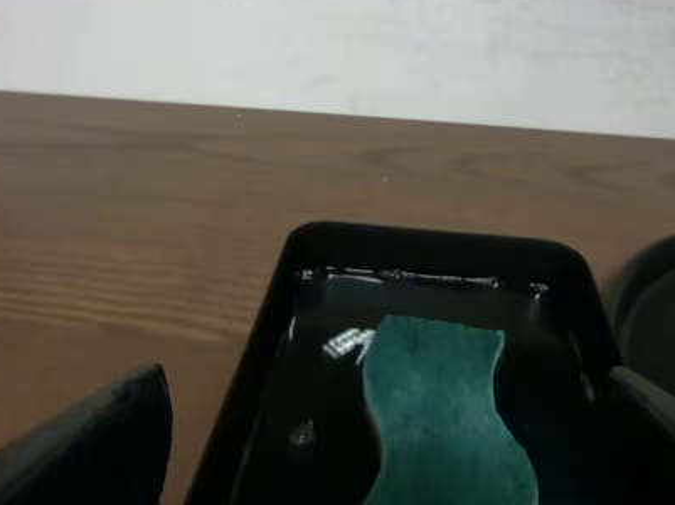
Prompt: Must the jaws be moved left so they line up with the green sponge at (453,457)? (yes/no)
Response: No

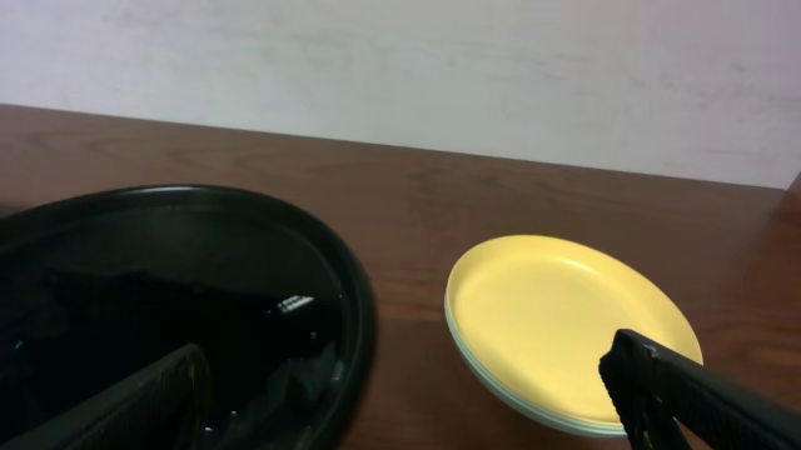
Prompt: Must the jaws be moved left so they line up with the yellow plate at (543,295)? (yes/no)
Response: No

